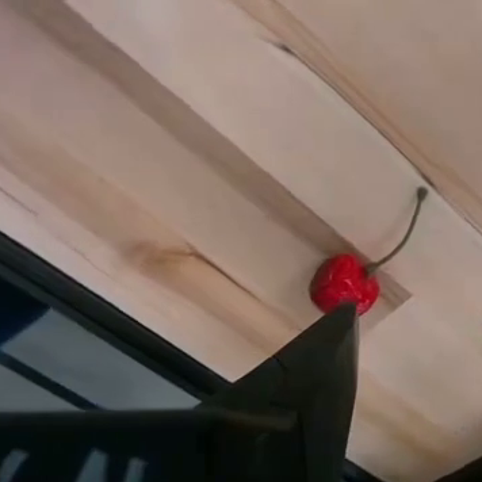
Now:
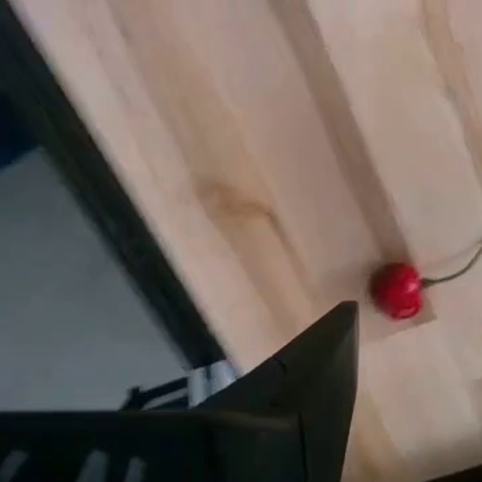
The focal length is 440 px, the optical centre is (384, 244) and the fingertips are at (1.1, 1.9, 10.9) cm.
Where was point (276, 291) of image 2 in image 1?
[242, 320]
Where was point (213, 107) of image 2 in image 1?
[88, 176]
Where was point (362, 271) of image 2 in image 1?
[309, 274]
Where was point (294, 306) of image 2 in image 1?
[265, 328]
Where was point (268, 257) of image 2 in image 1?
[216, 291]
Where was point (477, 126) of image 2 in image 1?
[338, 67]
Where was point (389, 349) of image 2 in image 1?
[380, 339]
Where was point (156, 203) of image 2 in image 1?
[97, 278]
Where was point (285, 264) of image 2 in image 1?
[235, 292]
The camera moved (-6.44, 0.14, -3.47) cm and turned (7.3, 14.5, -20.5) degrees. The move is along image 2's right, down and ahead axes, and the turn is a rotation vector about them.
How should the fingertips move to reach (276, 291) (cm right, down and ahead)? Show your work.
Same point in image 1: (242, 320)
Lens distortion: small
Corrected for the turn = (242, 320) rotated by (-7.3, -14.5, 20.5) degrees = (69, 307)
Disparity in x = 69 - 276 = -207 px
Pixels from centre = 69 - 384 = -315 px
Depth = (focal length * move right - pixels from centre * move ahead) / disparity = (440 * (-6.44) - (-315) * (-3.47)) / (-207) = (-2833.6 - 1093.05) / (-207) = -3926.65 / (-207) = 19.0 cm
Right of the camera = (x - centre x) * depth / focal length = (276 - 384) * 19.0 / 440 = -4.7 cm
Down from the camera = (y - centre y) * depth / focal length = (291 - 244) * 19.0 / 440 = 2.0 cm
From the fingertips = (right, down, depth) - fingertips = (-4.7, 2.0, 19.0) - (1.1, 1.9, 10.9) = (-5.8, 0.1, 8.1) cm
Would the fingertips close on that exact spot? no
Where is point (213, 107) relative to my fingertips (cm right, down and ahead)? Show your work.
Same point in image 1: (88, 176)
Lens distortion: small
Corrected for the turn = (88, 176) rotated by (-7.3, -14.5, 20.5) degrees = (-50, 82)
Disparity in x = -50 - 213 = -263 px
Pixels from centre = -50 - 384 = -434 px
Depth = (focal length * move right - pixels from centre * move ahead) / disparity = (440 * (-6.44) - (-434) * (-3.47)) / (-263) = (-2833.6 - 1505.98) / (-263) = -4339.58 / (-263) = 16.5 cm
Right of the camera = (x - centre x) * depth / focal length = (213 - 384) * 16.5 / 440 = -6.4 cm
Down from the camera = (y - centre y) * depth / focal length = (107 - 244) * 16.5 / 440 = -5.1 cm
From the fingertips = (right, down, depth) - fingertips = (-6.4, -5.1, 16.5) - (1.1, 1.9, 10.9) = (-7.5, -7.0, 5.6) cm
Would the fingertips close on that exact spot? no
